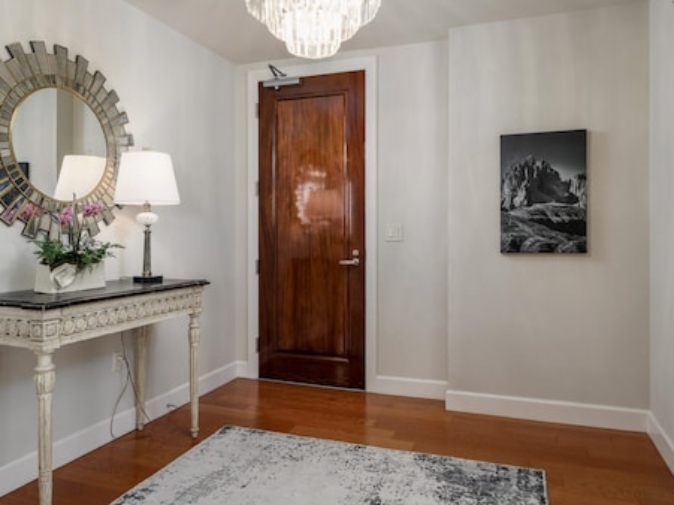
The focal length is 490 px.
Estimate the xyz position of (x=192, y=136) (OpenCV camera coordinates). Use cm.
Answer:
(-107, -86, 364)

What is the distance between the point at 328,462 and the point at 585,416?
173 cm

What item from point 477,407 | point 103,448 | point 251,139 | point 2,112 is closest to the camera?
point 2,112

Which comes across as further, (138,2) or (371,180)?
(371,180)

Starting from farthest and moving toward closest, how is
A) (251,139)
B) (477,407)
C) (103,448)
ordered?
1. (251,139)
2. (477,407)
3. (103,448)

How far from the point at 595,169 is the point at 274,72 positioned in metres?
2.47

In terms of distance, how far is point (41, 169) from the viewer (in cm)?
248

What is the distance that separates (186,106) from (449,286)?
90.3 inches

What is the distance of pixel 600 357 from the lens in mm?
3096

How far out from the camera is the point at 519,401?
10.7 ft

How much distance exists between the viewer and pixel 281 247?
404 cm

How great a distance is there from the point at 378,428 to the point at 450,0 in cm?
267

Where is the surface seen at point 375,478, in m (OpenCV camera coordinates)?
(0.19, 1.11, 2.40)

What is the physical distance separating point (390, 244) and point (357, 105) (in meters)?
1.11

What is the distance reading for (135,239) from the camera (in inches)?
121

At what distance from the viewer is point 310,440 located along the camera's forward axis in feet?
9.43

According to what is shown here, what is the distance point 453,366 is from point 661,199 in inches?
65.1

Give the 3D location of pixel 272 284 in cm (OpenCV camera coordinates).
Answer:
(-53, 27, 408)

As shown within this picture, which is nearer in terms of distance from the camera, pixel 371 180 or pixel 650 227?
pixel 650 227

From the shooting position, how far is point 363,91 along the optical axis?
3780mm

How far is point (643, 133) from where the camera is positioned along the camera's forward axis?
2.99 metres

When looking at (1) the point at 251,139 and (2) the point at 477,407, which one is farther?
(1) the point at 251,139

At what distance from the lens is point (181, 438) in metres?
2.92
